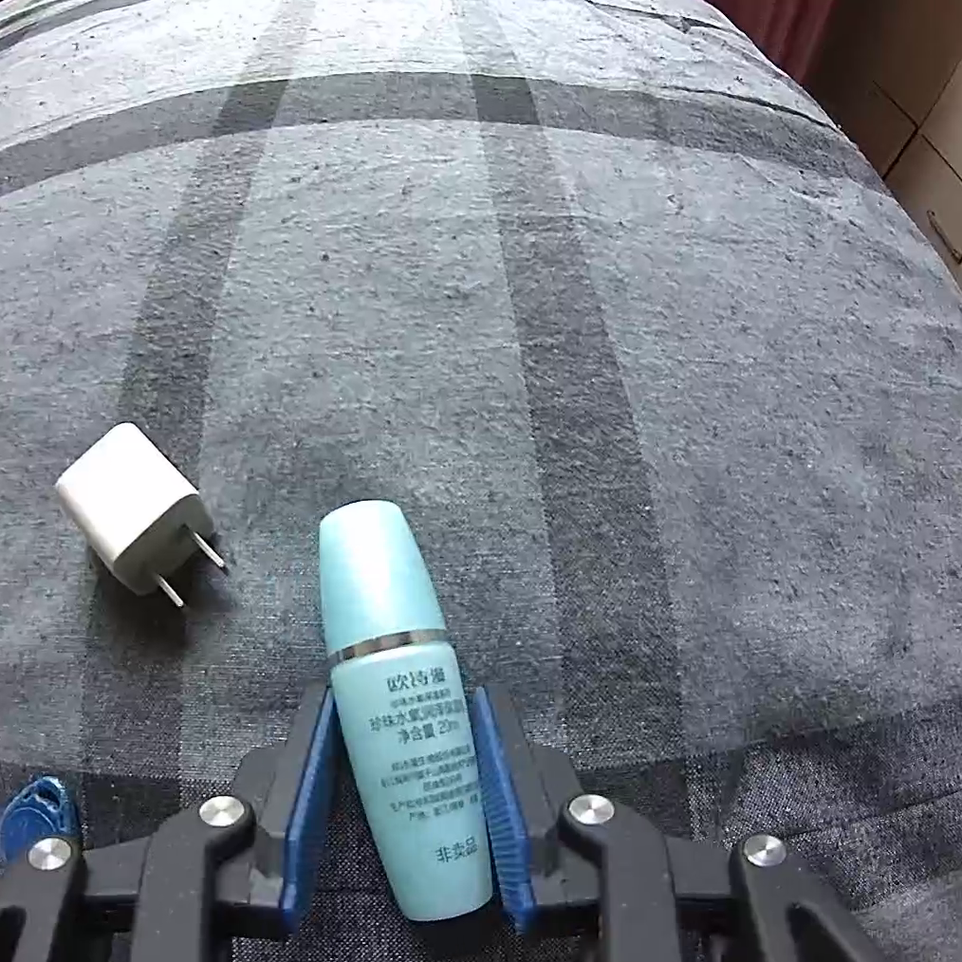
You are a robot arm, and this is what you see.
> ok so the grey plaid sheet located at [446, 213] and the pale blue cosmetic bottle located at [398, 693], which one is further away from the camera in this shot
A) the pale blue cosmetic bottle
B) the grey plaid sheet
B
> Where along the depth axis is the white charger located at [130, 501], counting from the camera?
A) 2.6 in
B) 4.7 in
B
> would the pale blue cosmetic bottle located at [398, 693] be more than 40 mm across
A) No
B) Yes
A
